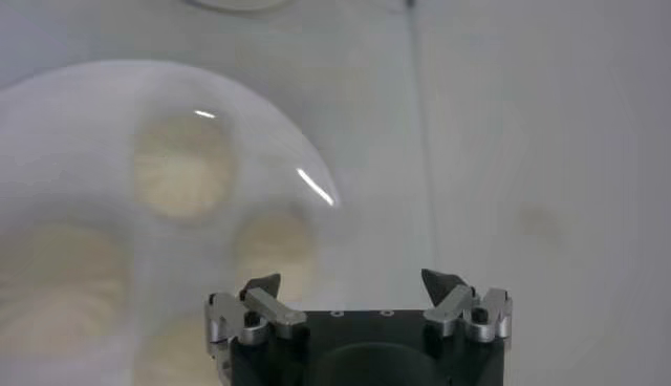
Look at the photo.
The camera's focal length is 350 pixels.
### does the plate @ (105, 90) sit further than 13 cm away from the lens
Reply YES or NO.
YES

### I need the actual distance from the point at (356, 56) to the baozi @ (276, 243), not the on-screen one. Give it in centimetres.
roughly 26.9 cm

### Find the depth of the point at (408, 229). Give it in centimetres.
Around 46.6 cm.

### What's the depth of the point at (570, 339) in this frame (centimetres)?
Somewhere near 37.5 cm.

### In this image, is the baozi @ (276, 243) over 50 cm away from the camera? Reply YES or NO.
NO

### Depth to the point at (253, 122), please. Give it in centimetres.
Roughly 32.1 cm from the viewpoint.

